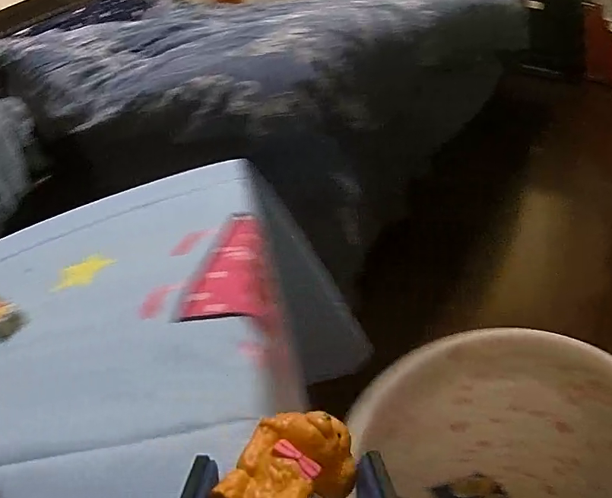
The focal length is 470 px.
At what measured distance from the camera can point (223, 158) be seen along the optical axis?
0.654 m

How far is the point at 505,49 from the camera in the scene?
147.5 cm

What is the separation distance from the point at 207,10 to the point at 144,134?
1.999m

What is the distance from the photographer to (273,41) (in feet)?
2.137

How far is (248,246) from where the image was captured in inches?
12.16

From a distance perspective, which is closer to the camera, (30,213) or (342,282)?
(342,282)

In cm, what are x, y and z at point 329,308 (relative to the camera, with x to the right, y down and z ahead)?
(2.9, 7.4, 58.1)

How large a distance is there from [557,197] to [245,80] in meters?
1.044

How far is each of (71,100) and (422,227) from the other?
887 mm

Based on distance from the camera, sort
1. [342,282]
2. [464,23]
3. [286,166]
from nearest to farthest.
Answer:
[286,166], [342,282], [464,23]

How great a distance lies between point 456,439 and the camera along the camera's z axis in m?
0.347

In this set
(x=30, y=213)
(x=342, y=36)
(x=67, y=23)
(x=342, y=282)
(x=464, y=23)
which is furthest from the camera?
(x=67, y=23)

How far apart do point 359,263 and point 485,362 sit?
20.59 inches

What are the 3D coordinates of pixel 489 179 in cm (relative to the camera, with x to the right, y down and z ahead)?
(56.9, -23.7, 138.3)

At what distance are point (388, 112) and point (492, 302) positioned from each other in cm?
44.9

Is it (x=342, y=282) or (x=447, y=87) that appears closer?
(x=342, y=282)

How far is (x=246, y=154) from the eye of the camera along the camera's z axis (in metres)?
0.623

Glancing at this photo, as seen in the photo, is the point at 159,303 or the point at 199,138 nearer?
the point at 159,303

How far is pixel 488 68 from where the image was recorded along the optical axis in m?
1.487

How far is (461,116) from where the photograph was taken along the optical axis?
1291 mm

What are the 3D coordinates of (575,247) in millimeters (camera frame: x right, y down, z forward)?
(670, -34, 1039)

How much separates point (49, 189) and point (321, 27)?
2.072 ft

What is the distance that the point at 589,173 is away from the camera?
4.404ft
